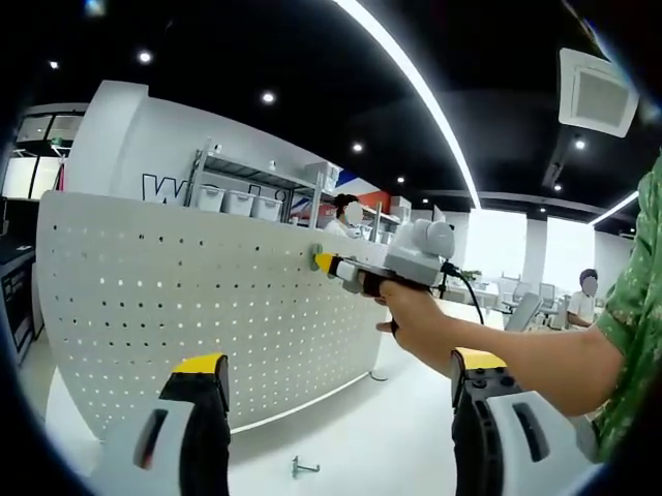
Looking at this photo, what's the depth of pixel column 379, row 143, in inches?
The camera is 131.2 in from pixel column 379, row 143.

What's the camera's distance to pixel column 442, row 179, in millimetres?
About 4349 mm.

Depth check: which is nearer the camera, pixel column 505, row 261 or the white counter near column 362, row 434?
Going with the white counter near column 362, row 434.

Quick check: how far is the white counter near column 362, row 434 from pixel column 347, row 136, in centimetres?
~368.8 cm

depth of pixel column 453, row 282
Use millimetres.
3292 mm.

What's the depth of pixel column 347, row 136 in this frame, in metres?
Depth: 3.228 m.

